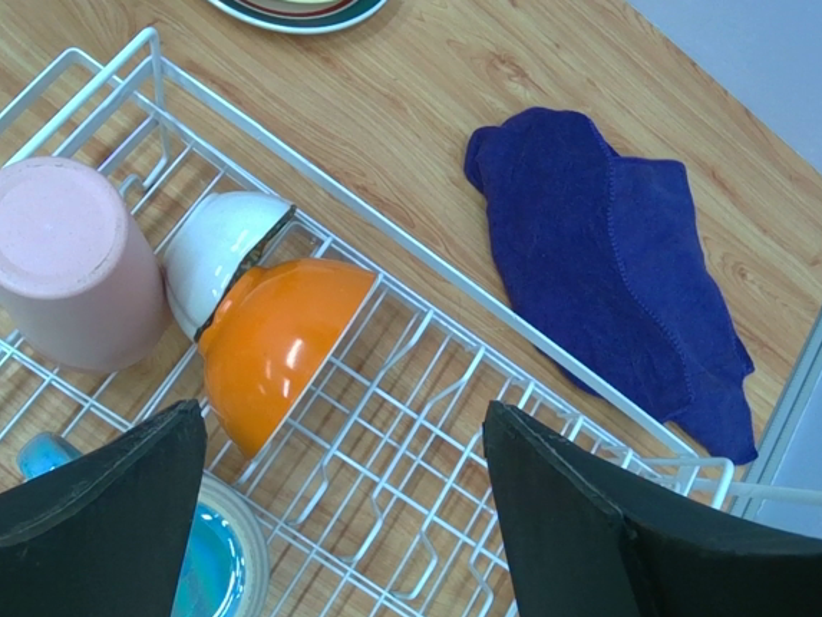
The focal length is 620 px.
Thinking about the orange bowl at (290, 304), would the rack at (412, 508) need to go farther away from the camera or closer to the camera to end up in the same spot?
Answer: closer
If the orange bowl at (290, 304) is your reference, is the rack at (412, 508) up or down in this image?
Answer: down
